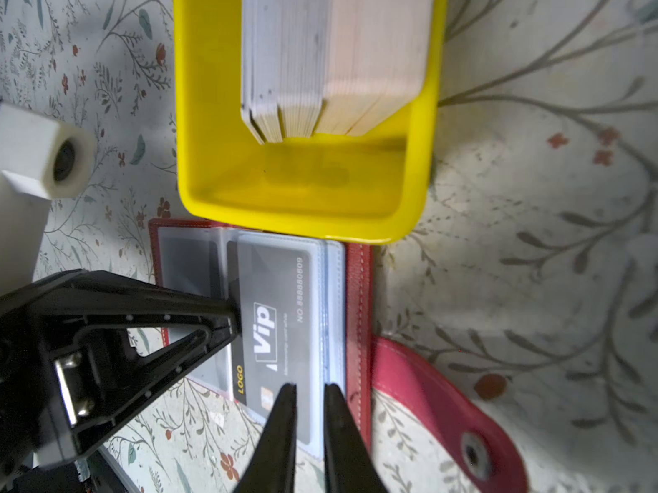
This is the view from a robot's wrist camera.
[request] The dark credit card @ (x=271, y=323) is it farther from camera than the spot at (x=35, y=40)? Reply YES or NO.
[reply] NO.
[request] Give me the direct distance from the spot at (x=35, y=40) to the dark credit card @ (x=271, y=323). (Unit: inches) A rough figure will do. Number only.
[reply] 16
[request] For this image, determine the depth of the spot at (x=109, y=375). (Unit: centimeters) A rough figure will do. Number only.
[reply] 12
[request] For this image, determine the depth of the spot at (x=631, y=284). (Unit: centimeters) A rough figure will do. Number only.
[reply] 8
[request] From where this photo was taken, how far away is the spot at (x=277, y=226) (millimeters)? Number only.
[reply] 86
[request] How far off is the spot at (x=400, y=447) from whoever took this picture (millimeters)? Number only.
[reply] 119
